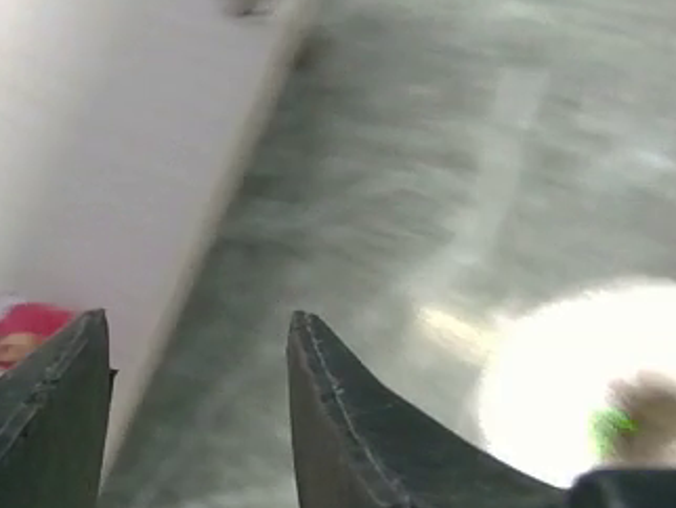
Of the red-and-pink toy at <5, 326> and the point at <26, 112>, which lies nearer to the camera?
red-and-pink toy at <5, 326>
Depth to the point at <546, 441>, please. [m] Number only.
0.281
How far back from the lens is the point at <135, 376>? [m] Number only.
0.387
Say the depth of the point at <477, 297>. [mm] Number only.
403
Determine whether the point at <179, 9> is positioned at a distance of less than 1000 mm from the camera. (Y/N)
Y
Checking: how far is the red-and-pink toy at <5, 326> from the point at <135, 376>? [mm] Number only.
66
